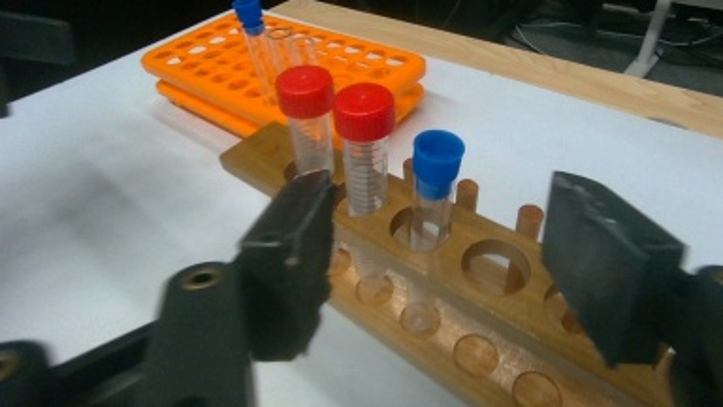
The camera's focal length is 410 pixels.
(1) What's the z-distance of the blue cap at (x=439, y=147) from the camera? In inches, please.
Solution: The depth is 5.1 in.
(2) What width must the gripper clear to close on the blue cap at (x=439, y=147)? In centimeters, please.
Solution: I'd put it at 1.5 cm.
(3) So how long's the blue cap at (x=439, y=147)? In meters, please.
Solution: Somewhere around 0.022 m.
